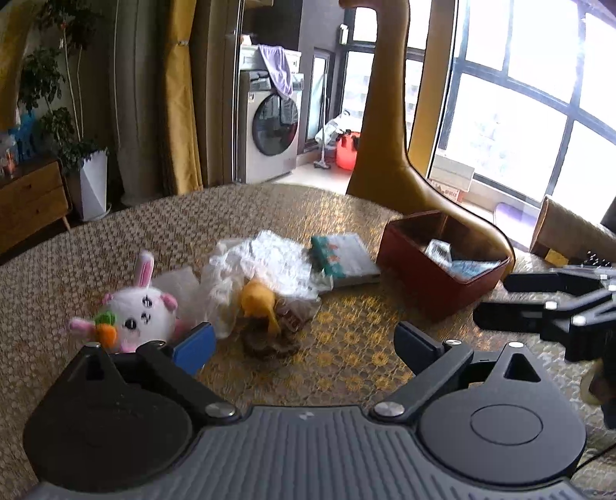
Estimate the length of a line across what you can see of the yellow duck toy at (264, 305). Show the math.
Real size ≈ 3.7 cm
Edges: (255, 317), (274, 294)
Size in pixels = √((274 − 255)² + (317 − 294)²) = 30 px
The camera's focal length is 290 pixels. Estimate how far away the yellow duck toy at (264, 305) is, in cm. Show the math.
Depth = focal length × real size / size in pixels = 290 × 3.7 / 30 = 35.8 cm
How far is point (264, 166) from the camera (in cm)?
199.0
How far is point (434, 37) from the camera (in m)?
0.745
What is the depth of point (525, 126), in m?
1.732
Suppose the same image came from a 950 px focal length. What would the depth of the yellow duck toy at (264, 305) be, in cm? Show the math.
Depth = focal length × real size / size in pixels = 950 × 3.7 / 30 = 117.2 cm
